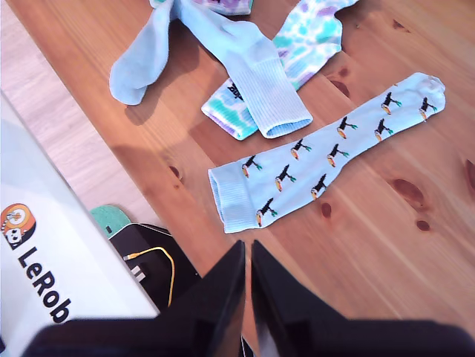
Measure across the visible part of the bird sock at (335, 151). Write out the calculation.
Actual size: about 29.6 cm
Opposite edges: (218, 207), (445, 100)
Size in pixels = sqrt((445 - 218)^2 + (207 - 100)^2) = 251 px
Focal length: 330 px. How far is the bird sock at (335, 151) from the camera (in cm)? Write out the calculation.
Depth = focal length * actual size / size in pixels = 330 * 29.6 / 251 = 38.9 cm
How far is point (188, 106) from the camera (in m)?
0.426
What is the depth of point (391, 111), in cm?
39.6
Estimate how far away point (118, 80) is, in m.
0.392
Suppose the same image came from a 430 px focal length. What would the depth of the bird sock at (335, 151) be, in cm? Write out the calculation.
Depth = focal length * actual size / size in pixels = 430 * 29.6 / 251 = 50.7 cm
